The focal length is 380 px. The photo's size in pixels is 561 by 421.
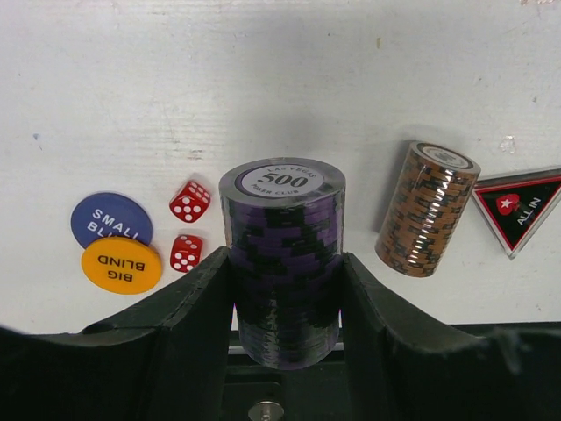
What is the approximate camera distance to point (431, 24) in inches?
7.47

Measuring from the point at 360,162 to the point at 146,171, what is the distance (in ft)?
0.412

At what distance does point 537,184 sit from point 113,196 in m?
0.258

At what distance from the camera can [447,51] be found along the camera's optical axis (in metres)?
0.196

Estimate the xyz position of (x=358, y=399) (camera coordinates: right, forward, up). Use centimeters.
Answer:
(2.0, 9.3, -4.8)

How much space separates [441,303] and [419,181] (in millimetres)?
127

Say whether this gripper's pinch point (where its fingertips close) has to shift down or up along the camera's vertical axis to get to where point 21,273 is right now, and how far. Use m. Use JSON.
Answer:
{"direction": "down", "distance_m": 0.023}

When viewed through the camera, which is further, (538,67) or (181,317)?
(538,67)

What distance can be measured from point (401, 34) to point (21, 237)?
0.254 m

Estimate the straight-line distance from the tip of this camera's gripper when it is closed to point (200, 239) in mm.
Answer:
111

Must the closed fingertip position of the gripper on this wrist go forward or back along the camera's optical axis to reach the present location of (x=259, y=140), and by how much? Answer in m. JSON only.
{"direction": "forward", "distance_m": 0.068}

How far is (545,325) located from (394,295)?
279 millimetres

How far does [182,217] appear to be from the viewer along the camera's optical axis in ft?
0.732

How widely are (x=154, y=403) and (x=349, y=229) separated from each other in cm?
19.1

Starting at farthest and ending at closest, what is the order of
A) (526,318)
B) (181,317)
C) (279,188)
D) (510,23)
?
(526,318) → (510,23) → (279,188) → (181,317)

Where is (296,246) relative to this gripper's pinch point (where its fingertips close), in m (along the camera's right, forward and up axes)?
(0.002, -0.038, 0.008)

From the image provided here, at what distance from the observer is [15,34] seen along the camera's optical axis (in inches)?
7.52

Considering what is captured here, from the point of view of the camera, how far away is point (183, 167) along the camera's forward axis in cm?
22.4

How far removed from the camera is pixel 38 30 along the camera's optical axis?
0.624 feet

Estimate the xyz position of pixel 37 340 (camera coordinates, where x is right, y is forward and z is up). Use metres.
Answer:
(-0.026, 0.042, -0.014)

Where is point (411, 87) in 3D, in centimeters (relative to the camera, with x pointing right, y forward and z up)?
(7.2, 20.4, 6.7)

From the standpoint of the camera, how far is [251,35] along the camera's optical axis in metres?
0.192

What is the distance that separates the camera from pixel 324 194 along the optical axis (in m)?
0.112

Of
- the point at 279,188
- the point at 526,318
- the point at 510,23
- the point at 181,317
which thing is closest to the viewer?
the point at 181,317

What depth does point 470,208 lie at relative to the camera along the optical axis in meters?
0.237

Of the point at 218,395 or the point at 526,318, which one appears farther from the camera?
the point at 526,318

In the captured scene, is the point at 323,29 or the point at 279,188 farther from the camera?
the point at 323,29
